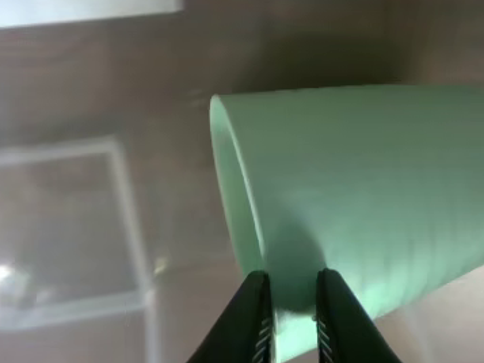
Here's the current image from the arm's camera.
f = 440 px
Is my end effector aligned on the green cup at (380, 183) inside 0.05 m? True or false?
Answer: True.
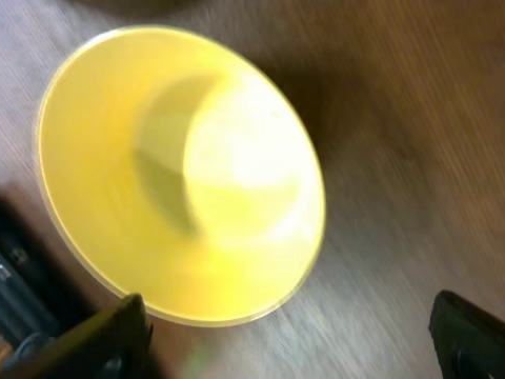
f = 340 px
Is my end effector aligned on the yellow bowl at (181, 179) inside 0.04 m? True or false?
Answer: False.
